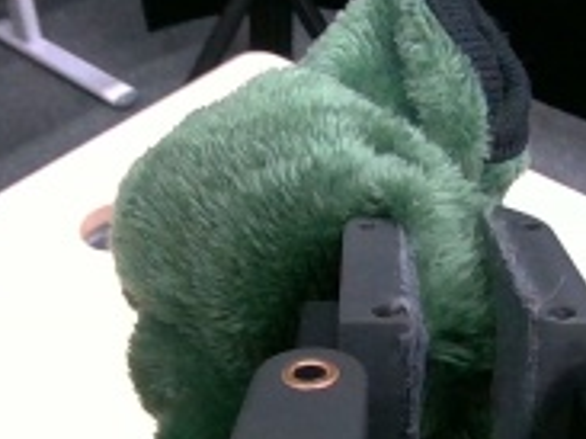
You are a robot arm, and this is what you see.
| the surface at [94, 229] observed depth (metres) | 0.502 |
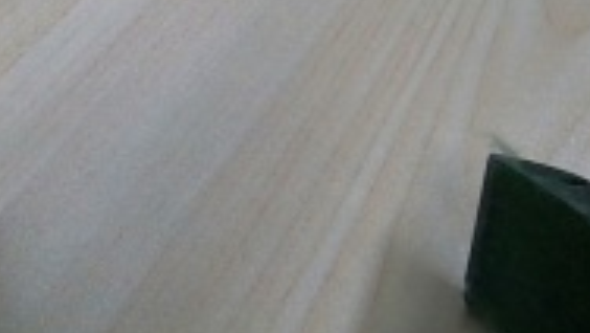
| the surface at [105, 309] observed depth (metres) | 0.098 |
